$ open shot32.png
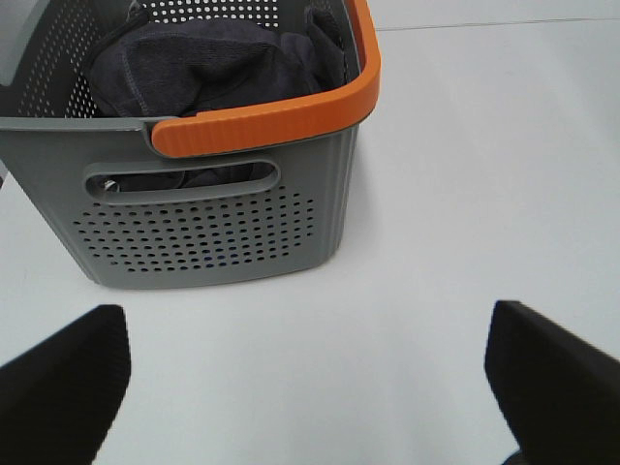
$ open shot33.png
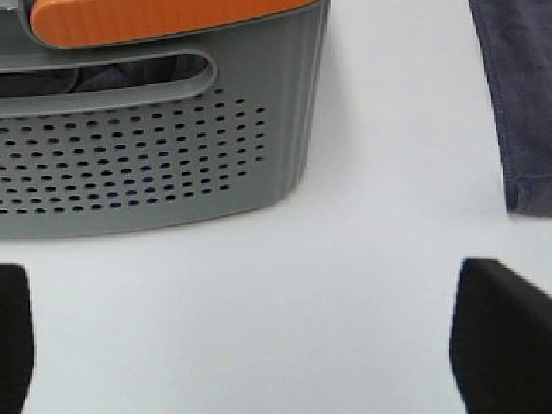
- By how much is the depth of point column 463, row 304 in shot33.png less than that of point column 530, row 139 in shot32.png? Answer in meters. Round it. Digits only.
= 0.43
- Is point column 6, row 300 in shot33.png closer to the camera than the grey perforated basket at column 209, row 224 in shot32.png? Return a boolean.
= True
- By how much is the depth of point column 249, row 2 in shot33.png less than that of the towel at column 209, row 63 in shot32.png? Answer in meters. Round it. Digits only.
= 0.15
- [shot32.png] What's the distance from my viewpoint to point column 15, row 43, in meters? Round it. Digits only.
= 0.38
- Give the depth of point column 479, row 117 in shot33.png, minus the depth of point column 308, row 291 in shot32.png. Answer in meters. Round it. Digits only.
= 0.06
